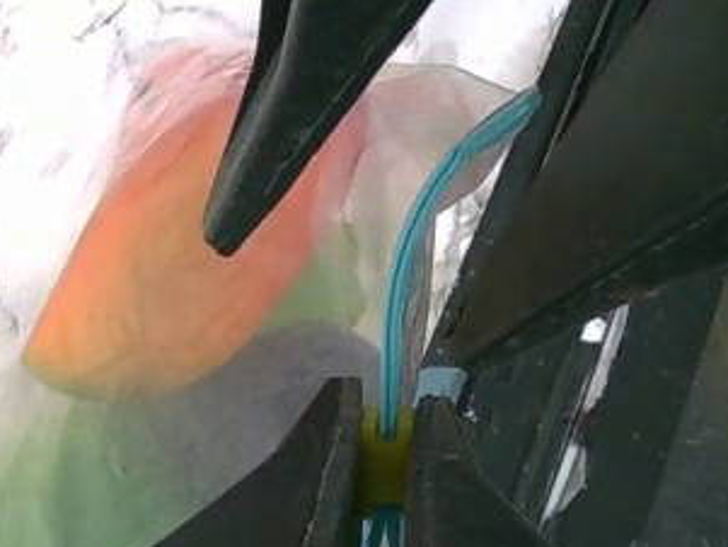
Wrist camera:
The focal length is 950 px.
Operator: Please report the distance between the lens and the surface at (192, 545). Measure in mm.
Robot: 85 mm.
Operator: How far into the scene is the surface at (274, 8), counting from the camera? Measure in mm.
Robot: 144 mm.
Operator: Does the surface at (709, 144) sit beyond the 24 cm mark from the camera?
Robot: Nope.
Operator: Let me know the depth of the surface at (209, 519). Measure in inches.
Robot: 3.6 in.
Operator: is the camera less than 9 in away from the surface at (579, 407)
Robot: Nope.
